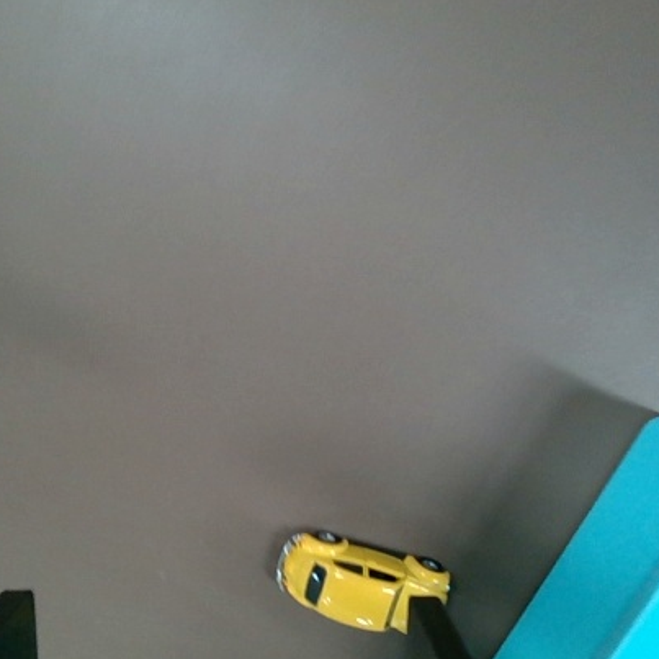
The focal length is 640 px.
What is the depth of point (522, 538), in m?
0.398
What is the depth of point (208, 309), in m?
0.380
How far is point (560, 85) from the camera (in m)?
0.343
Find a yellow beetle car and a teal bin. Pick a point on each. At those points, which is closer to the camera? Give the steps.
Yellow beetle car: pixel (358, 582), depth ~ 37.4 cm
Teal bin: pixel (658, 548), depth ~ 30.7 cm
Depths: 30.7 < 37.4
Closer: teal bin
